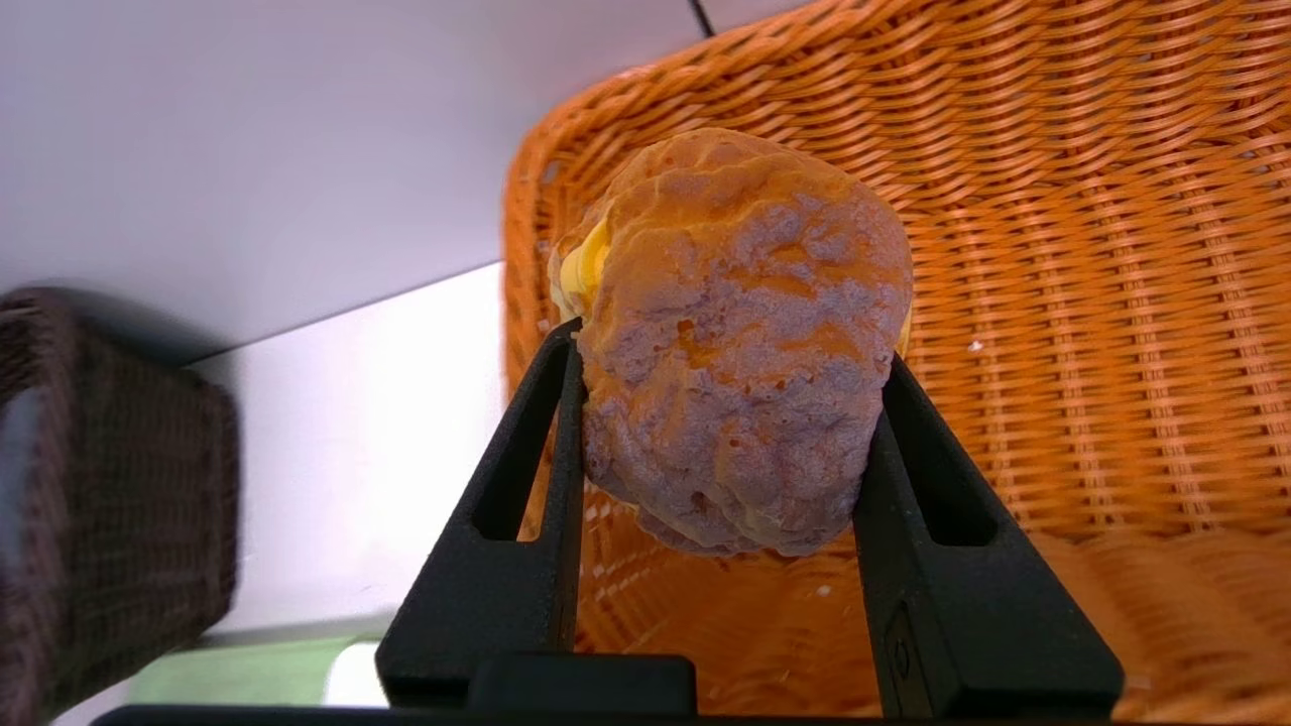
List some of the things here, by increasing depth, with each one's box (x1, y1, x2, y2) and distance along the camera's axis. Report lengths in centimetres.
- orange wicker basket: [505, 0, 1291, 723]; 22.5 cm
- dark brown wicker basket: [0, 290, 239, 726]; 28.7 cm

